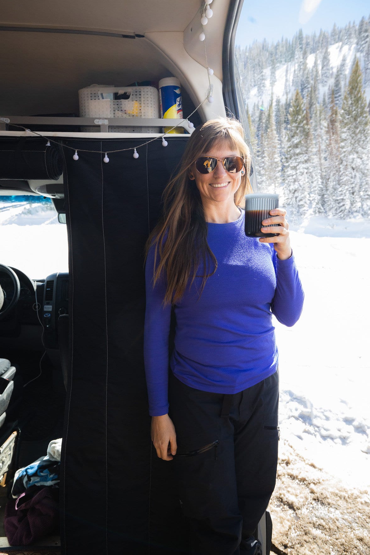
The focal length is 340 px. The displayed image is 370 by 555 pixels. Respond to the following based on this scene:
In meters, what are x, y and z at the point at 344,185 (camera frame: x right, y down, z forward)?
(7.43, -4.28, 15.83)

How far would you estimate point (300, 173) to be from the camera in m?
16.7

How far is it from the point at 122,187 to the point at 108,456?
1299 millimetres

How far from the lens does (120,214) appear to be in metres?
1.63

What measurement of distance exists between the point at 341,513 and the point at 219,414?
1551mm

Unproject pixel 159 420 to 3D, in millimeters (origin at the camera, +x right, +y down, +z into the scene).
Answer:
(-92, 525, 1252)

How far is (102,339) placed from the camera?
1.64 m

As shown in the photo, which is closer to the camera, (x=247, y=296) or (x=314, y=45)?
(x=247, y=296)

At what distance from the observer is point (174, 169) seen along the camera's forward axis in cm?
162

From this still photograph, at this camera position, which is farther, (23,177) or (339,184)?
(339,184)

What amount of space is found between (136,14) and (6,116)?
2.43 feet

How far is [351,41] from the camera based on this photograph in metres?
16.1

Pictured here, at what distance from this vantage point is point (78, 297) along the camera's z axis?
1.65m

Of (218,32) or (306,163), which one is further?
(306,163)

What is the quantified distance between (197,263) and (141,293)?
1.72ft

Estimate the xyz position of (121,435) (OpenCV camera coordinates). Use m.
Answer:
(-0.31, 0.77, 1.66)

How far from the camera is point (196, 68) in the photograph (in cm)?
169

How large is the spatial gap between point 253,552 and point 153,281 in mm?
1114

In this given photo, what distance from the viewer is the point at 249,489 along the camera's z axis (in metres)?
1.25

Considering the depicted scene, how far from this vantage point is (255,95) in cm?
1865

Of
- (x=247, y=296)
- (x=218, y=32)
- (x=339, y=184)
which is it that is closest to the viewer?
(x=247, y=296)

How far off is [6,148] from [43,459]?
180 centimetres

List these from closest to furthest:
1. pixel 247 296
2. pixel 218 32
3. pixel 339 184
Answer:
pixel 247 296 < pixel 218 32 < pixel 339 184
